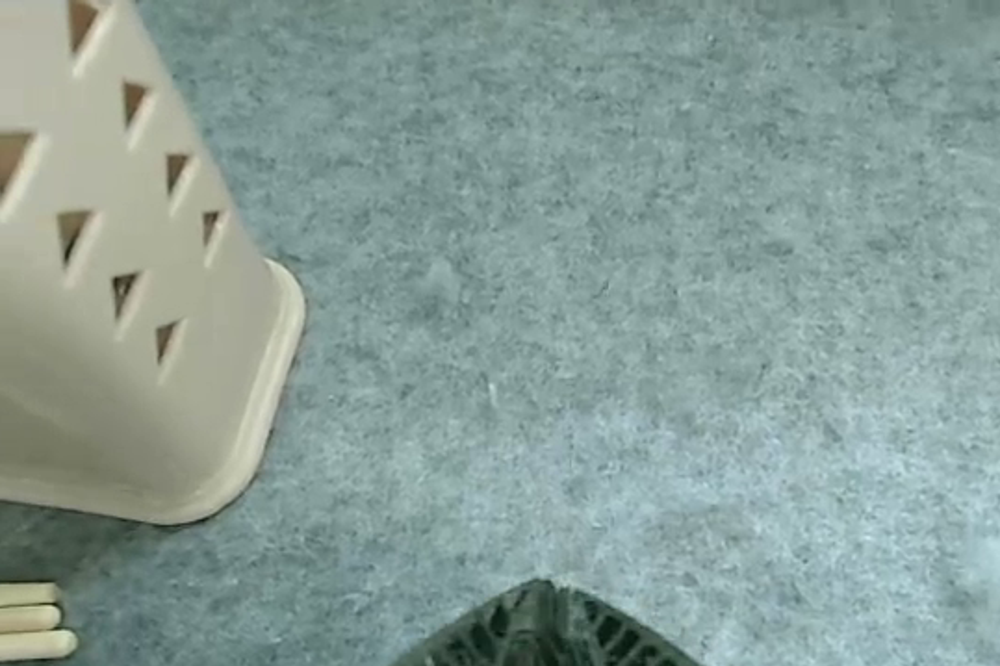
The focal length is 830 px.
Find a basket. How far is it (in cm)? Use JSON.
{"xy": [125, 316], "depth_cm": 14.4}
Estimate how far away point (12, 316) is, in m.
0.122
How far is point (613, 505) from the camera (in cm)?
19.6
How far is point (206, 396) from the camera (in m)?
0.175
